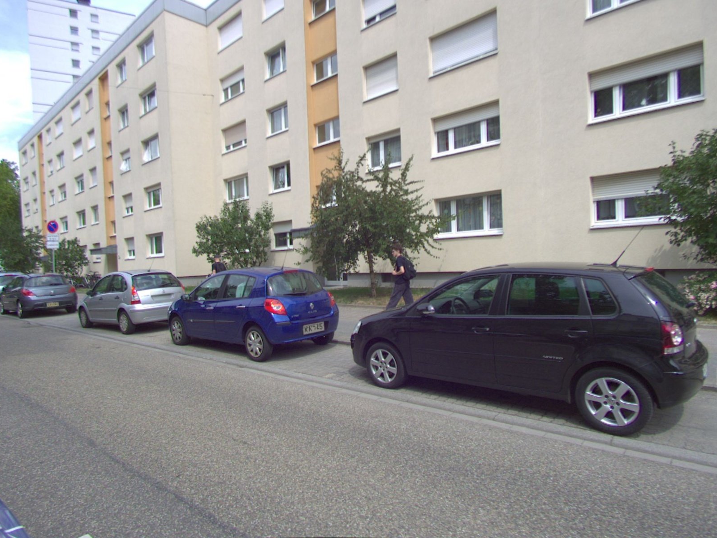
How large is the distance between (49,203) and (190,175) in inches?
1010

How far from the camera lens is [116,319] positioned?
34.9 ft

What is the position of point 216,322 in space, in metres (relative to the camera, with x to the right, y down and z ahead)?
(-2.47, 0.89, 7.59)

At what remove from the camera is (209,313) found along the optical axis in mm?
7852

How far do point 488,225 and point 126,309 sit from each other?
10953mm

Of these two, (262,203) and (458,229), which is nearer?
(458,229)

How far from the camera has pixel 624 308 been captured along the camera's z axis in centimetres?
397

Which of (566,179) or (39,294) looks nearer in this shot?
(566,179)

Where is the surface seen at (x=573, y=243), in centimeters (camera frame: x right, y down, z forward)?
(601, -70, 1293)

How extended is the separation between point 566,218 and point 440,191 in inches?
166

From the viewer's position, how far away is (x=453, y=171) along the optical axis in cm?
1530

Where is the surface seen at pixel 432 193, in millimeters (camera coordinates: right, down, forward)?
(2574, -2584, 15894)

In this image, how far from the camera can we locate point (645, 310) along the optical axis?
3930mm

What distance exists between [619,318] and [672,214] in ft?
25.2

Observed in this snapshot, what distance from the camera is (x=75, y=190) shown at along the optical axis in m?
35.5

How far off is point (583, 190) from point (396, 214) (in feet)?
16.9

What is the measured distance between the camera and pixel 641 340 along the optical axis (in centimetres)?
394

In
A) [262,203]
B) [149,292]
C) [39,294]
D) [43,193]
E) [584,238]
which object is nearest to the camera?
[149,292]

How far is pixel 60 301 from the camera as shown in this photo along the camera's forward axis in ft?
50.0

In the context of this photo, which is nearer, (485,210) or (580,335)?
(580,335)

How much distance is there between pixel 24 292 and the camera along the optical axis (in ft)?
47.3

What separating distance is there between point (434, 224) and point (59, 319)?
12665 millimetres

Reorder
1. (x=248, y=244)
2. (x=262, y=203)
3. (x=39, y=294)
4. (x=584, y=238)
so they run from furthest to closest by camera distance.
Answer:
(x=262, y=203) > (x=248, y=244) > (x=39, y=294) > (x=584, y=238)
